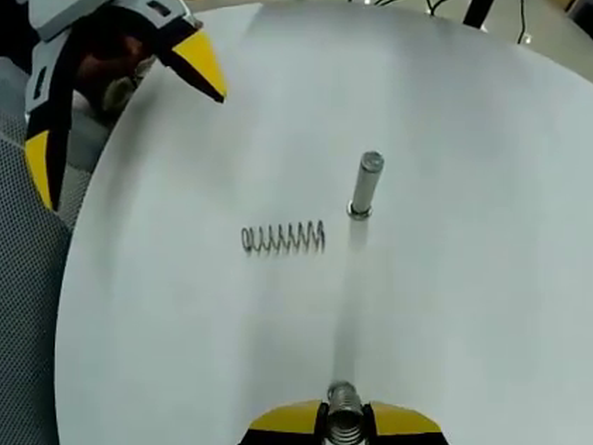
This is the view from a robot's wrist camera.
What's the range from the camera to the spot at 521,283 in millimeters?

166mm

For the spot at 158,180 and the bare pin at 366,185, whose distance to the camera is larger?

The spot at 158,180

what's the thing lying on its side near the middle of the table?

it's a small coiled metal spring.

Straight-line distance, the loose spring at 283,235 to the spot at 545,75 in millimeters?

408mm

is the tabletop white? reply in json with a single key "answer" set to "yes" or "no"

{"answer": "yes"}

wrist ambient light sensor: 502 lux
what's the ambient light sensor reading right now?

502 lux

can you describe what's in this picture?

a white round-edged table with a loose metal spring and an upright metal pin on it, with one gripper with yellow and black fingers at the bottom holding a spring-covered part and another reaching in at the top left.

